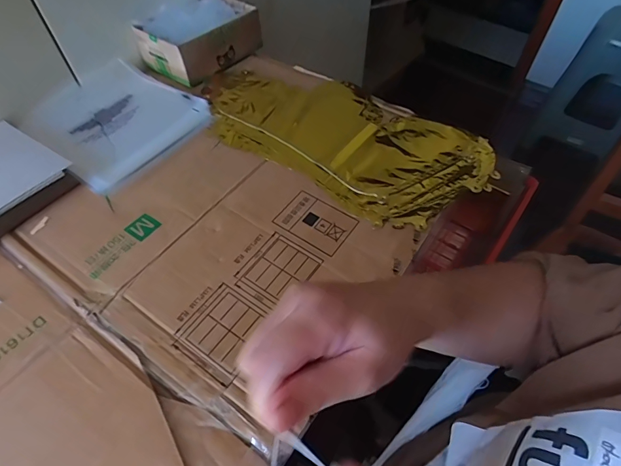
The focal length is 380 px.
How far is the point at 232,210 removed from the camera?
493 millimetres

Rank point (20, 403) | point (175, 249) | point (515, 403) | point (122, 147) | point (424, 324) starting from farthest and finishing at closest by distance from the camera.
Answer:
1. point (122, 147)
2. point (175, 249)
3. point (20, 403)
4. point (515, 403)
5. point (424, 324)

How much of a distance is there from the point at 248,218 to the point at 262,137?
152 mm

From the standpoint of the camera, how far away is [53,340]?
0.39 m

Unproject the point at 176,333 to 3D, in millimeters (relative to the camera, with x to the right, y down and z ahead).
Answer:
(-139, 104, 397)

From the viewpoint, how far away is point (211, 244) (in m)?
0.46

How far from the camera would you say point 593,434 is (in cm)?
21.2

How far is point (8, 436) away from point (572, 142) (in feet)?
7.95

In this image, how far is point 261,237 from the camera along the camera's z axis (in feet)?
1.53

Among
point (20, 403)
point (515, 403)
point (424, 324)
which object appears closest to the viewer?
point (424, 324)

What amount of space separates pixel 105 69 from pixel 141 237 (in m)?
0.39

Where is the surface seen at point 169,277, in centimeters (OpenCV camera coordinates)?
(-15.8, 5.1, 43.3)

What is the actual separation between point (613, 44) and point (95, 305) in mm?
2390

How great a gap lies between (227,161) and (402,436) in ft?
1.44

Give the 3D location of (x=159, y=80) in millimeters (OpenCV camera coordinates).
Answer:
(-262, -266, 671)

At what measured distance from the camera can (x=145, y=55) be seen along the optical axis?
0.69 meters

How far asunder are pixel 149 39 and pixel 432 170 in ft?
1.69

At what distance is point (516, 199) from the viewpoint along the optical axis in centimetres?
88.4

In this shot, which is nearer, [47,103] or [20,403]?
[20,403]

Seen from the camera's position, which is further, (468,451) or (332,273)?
(332,273)

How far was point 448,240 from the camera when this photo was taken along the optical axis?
0.96 metres

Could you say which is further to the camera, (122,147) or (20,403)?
(122,147)

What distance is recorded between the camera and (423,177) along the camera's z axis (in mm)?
537
